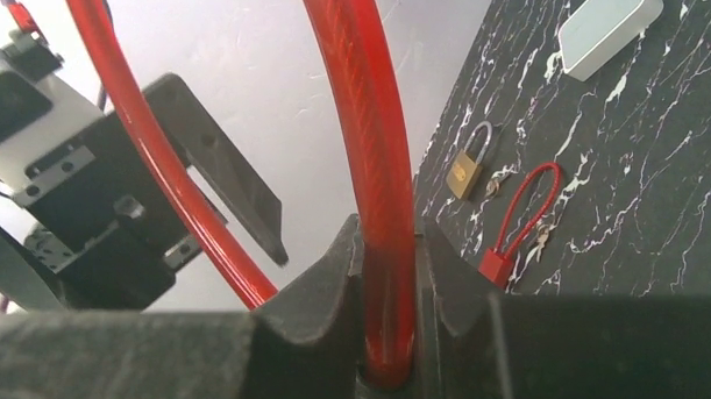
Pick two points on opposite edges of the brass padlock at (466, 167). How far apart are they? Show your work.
Actual size ~ 10.7 cm
Edge pixels: (455, 194), (487, 121)
Apparent size = sqrt((487 - 455)**2 + (194 - 121)**2) = 80 px
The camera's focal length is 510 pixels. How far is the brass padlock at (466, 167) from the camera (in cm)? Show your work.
Depth = focal length * actual size / apparent size = 510 * 10.7 / 80 = 68.2 cm
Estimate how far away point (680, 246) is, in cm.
34.1
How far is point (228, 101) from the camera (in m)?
0.80
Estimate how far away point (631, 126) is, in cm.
42.3
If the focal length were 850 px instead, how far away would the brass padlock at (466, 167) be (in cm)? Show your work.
Depth = focal length * actual size / apparent size = 850 * 10.7 / 80 = 113.7 cm
